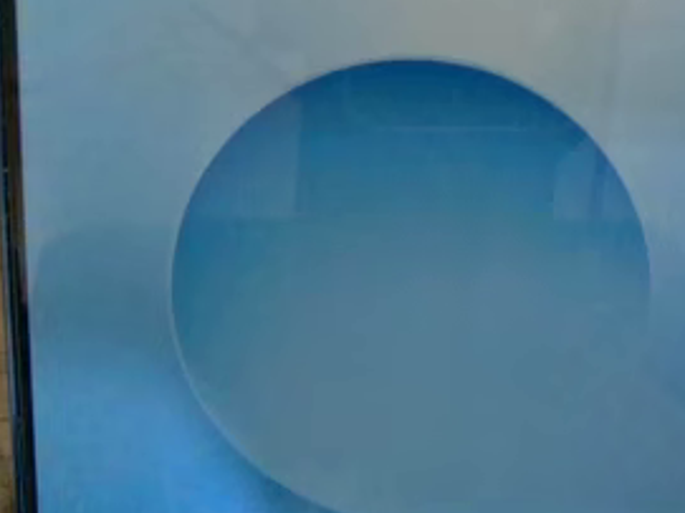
<question>camera to the spot at (44, 362) distance pls
In centimeters, please. Tell me briefly.</question>
<answer>Depth: 8.1 cm.</answer>
<question>camera to the spot at (671, 329) distance pls
In centimeters, please. Tell me briefly.</question>
<answer>Depth: 7.7 cm.</answer>
<question>camera to the spot at (276, 360) distance pls
In centimeters, please. Tell me briefly.</question>
<answer>Depth: 7.9 cm.</answer>
<question>camera to the spot at (339, 377) distance pls
In centimeters, please. Tell me briefly.</question>
<answer>Depth: 7.9 cm.</answer>
<question>camera to the spot at (254, 304) distance pls
In centimeters, please. Tell me briefly.</question>
<answer>Depth: 7.8 cm.</answer>
<question>camera to the spot at (221, 137) distance pls
In centimeters, please. Tell me briefly.</question>
<answer>Depth: 7.4 cm.</answer>
<question>I'd like the distance from the camera to the spot at (241, 185). In centimeters, please. Answer in a sentence.</question>
<answer>It's roughly 7.5 cm from the lens.</answer>
<question>Estimate the true distance between the spot at (671, 329) and the spot at (221, 137). In centimeters, please. Tell me briefly.</question>
<answer>~4.6 cm</answer>
